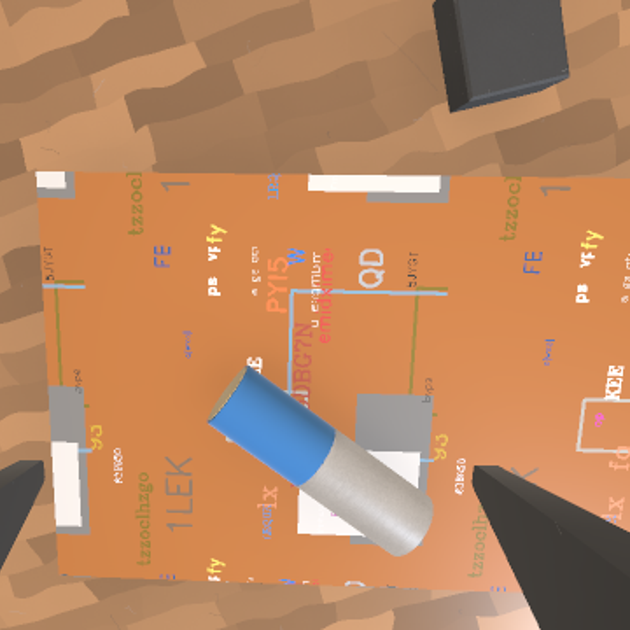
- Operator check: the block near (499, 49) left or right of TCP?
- Right, that's it.
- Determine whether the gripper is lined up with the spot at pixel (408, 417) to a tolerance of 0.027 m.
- No.
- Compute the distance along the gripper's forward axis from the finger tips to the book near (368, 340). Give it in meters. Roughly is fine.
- 0.05 m more.
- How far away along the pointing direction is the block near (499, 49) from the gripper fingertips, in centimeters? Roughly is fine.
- Around 6 cm to go.
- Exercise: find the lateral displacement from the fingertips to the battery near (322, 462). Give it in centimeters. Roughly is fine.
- I'd say 2 cm right.
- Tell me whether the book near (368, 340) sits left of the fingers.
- No.
